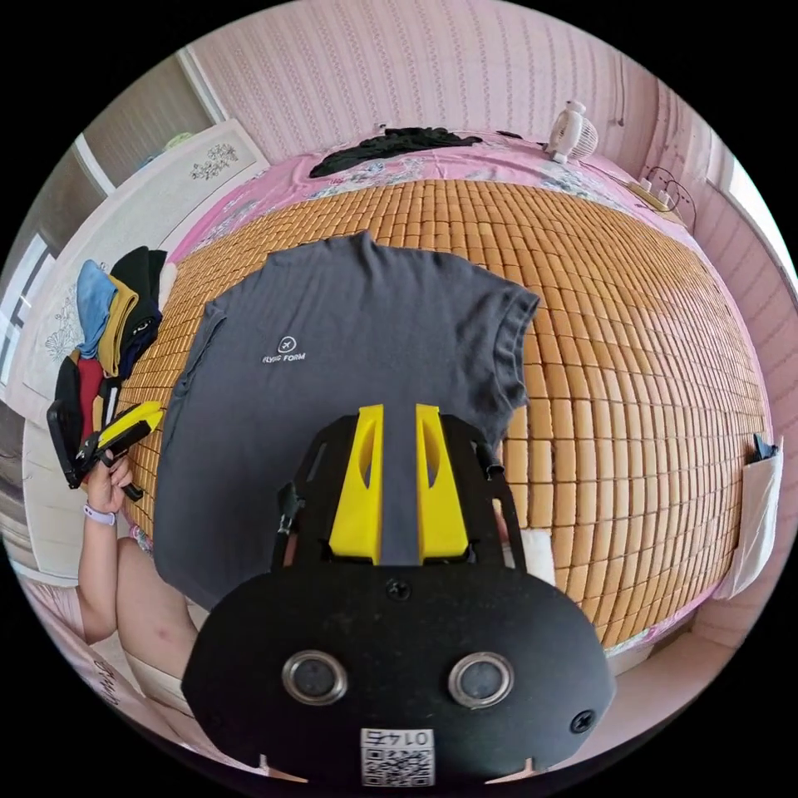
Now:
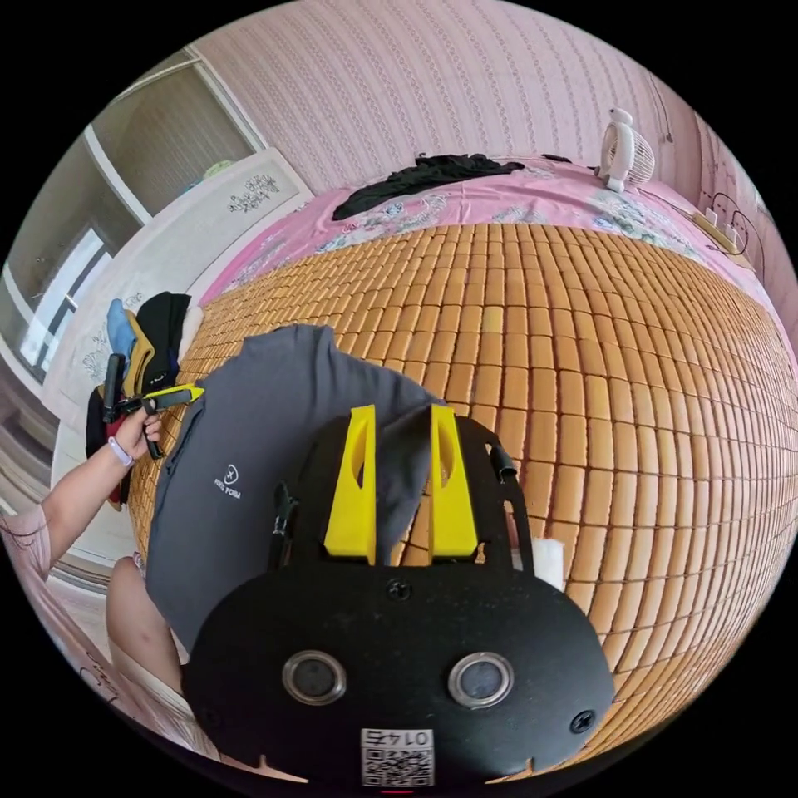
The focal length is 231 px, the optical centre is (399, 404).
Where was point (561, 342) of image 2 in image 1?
[529, 240]
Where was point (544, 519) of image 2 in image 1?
[548, 311]
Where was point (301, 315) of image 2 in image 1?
[322, 236]
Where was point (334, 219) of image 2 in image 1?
[313, 176]
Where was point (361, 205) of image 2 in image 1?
[341, 165]
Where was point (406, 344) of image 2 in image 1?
[433, 241]
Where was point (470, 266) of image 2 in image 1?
[461, 203]
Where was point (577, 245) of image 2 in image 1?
[529, 196]
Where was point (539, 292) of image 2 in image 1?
[510, 218]
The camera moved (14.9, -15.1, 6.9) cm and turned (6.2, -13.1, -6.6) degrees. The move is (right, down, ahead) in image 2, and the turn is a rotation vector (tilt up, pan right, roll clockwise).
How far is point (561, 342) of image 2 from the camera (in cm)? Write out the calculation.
Same point in image 1: (529, 240)
Lens distortion: too large to triangulate
Depth by eye: about 19.1 cm
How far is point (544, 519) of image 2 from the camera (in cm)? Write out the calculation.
Same point in image 1: (548, 311)
Lens distortion: too large to triangulate
Depth by eye: about 13.6 cm
